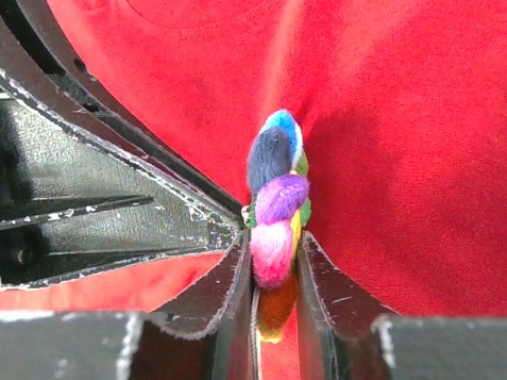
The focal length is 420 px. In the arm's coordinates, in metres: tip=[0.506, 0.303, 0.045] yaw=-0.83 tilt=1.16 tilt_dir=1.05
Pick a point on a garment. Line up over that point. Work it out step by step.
Garment: at (440, 66)
Where the gripper would land: (288, 240)
Gap right in the picture ≈ 0.060 m
Gap up in the picture ≈ 0.051 m
Picture right, in the arm's axes = (cos(yaw), sin(yaw)) = (cos(-0.83), sin(-0.83)) = (0.675, -0.738)
Picture up, in the arm's axes = (-sin(yaw), cos(yaw)) = (0.738, 0.675)
Move = gap right × picture right + gap up × picture up = 0.060 × (0.675, -0.738) + 0.051 × (0.738, 0.675) = (0.078, -0.010) m
Target = tip + move = (0.506, 0.303) + (0.078, -0.010) = (0.584, 0.293) m
Length of the move = √(0.078² + (-0.010)²) = 0.079 m
Already lined up (within 0.02 m)? 0.079 ≥ 0.02, so no
